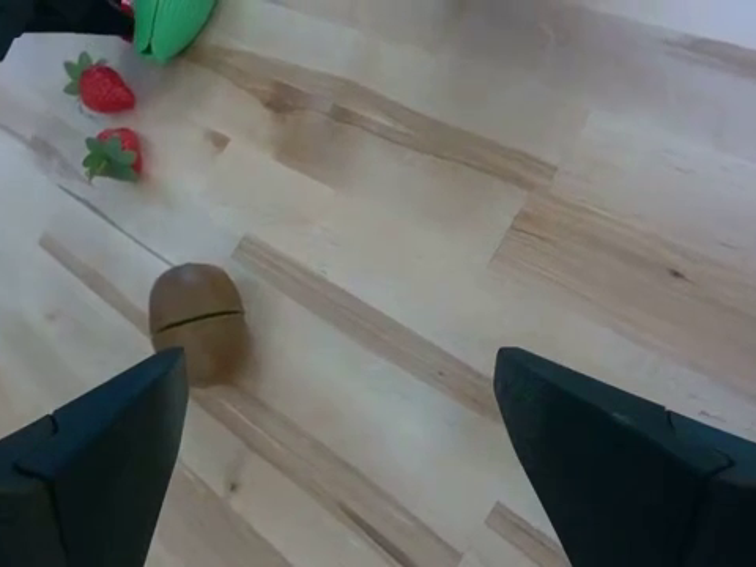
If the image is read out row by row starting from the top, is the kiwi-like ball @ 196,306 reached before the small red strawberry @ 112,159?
no

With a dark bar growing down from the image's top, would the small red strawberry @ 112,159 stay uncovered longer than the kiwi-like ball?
no

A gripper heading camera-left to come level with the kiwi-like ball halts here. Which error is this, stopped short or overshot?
stopped short

